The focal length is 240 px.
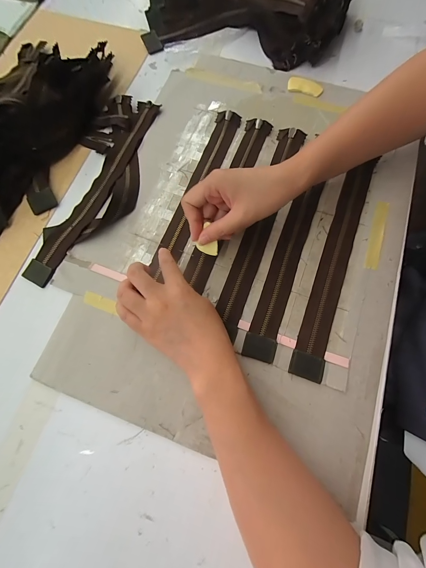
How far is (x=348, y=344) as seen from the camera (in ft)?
0.898

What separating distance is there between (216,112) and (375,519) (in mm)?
1201

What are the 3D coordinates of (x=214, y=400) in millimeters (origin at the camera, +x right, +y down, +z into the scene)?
(1, 107, 222)

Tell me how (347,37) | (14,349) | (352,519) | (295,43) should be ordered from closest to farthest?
(352,519) → (14,349) → (295,43) → (347,37)

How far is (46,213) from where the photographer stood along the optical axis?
33.2 centimetres

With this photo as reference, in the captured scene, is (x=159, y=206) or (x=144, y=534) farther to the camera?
(x=159, y=206)

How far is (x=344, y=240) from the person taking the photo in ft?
1.018

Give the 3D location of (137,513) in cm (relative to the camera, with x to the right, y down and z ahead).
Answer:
(-7.5, 22.7, 24.0)

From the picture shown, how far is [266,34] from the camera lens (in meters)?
0.394

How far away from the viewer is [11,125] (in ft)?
1.008

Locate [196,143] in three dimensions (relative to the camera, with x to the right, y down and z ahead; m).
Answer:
(-0.025, -0.206, 0.357)

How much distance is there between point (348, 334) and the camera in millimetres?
277

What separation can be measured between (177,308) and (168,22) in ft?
1.637

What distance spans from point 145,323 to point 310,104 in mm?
404

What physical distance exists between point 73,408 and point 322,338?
287 mm

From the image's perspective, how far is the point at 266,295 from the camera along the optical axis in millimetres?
295

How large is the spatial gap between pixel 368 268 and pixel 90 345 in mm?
345

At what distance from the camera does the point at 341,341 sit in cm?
27.5

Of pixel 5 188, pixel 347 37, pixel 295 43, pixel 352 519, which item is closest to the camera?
pixel 352 519

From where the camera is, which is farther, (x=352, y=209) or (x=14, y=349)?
(x=352, y=209)

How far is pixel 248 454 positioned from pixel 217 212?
243mm

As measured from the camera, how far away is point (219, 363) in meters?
0.234

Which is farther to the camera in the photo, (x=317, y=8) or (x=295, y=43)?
(x=295, y=43)
